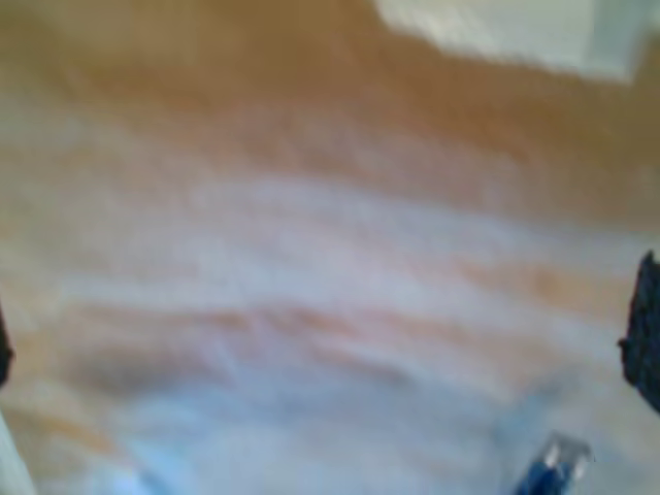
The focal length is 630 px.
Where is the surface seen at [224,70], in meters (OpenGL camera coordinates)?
(-0.024, 0.042, -0.148)

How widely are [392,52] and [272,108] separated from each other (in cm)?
3.2

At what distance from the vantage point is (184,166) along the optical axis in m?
0.170

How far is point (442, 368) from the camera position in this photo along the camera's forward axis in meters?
0.224

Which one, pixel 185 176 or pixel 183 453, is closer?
pixel 185 176

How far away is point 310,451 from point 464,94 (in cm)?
18.6

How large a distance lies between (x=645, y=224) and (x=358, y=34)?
0.082 meters

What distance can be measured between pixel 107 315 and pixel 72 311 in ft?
0.052

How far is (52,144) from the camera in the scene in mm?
175

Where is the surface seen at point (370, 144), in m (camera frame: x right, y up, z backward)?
(0.011, 0.026, -0.153)

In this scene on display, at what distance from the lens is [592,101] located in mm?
135

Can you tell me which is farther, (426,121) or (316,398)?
(316,398)

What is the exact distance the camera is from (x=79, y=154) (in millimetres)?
174

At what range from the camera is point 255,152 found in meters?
0.161

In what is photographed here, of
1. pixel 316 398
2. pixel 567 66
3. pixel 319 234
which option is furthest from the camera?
pixel 316 398

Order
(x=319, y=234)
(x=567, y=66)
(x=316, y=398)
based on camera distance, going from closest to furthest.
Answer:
(x=567, y=66) < (x=319, y=234) < (x=316, y=398)

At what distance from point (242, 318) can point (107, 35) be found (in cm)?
11.6

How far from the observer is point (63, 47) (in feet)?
0.503

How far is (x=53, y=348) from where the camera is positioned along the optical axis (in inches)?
10.94

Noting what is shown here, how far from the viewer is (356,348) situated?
22.8 cm

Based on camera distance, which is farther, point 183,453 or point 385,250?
point 183,453

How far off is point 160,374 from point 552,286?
17.1 centimetres

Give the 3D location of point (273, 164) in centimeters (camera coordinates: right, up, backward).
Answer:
(-1.4, 2.3, -16.3)
